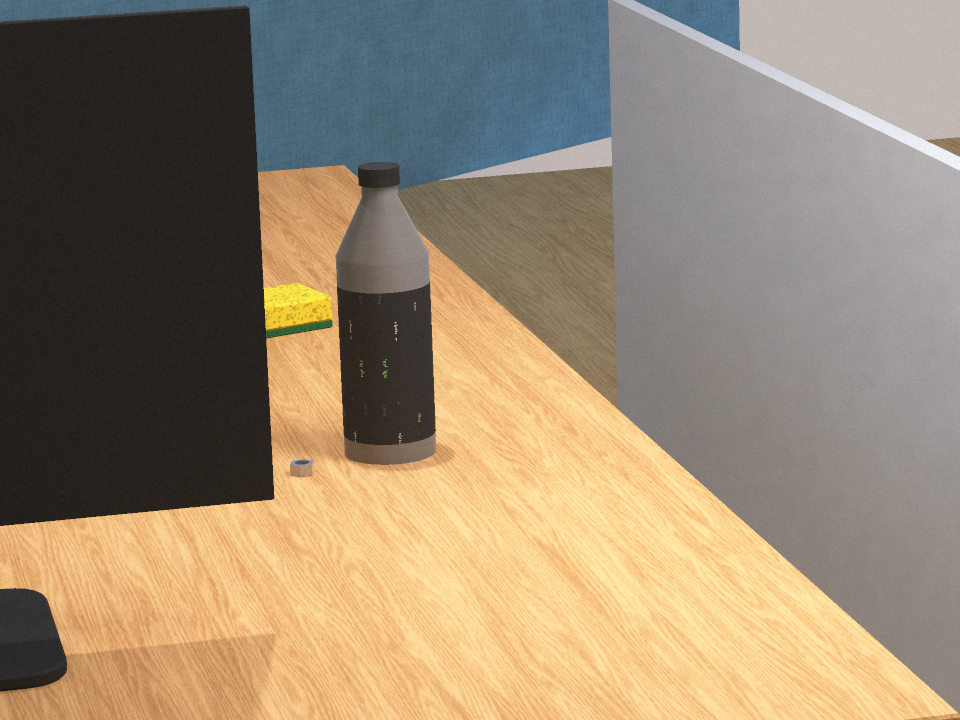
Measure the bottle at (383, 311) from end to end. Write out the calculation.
True size ~ 22.0 cm
Opposite edges: (378, 162), (390, 464)
Size in pixels = sqrt((390 - 378)**2 + (464 - 162)**2) = 302 px
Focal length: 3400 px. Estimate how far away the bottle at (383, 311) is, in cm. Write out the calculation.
Depth = focal length * true size / size in pixels = 3400 * 22.0 / 302 = 247.7 cm
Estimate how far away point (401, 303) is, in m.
2.443
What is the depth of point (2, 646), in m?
2.080
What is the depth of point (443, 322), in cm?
288.0
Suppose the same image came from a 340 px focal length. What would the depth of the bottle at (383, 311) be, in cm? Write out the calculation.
Depth = focal length * true size / size in pixels = 340 * 22.0 / 302 = 24.8 cm
